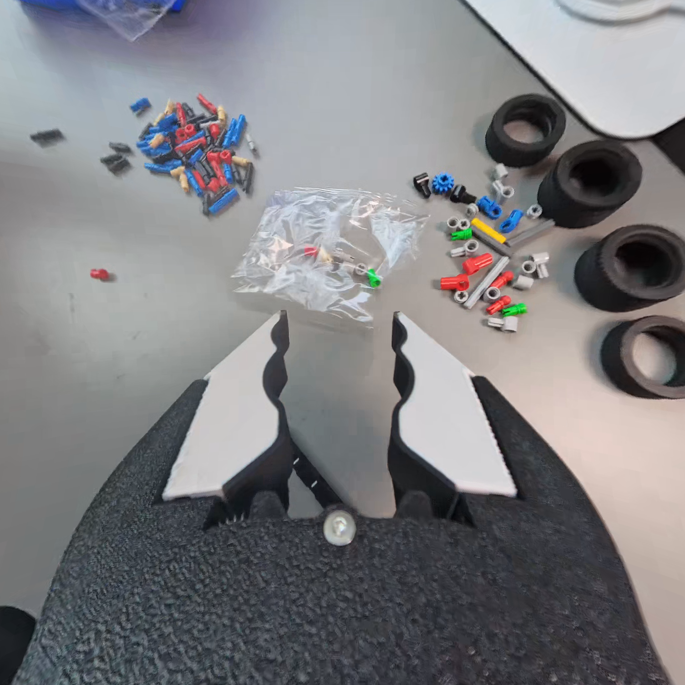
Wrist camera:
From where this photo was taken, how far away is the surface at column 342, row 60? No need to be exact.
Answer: It's 22 cm away.
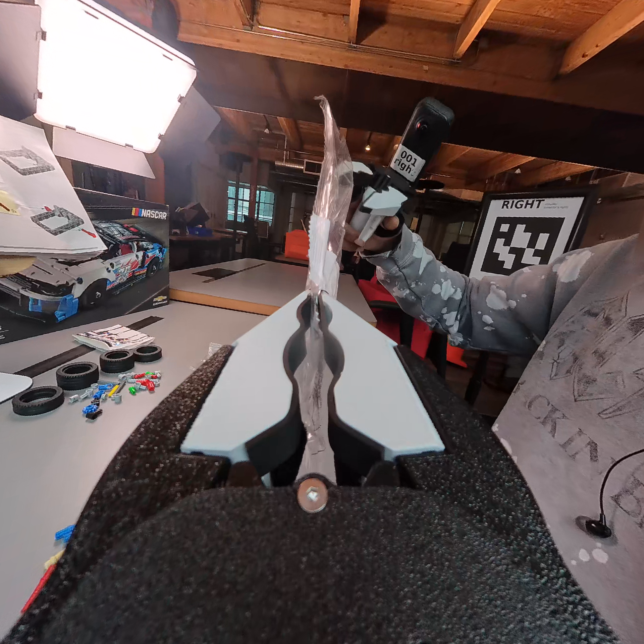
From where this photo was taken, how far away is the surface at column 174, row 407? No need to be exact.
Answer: It's 7 cm away.
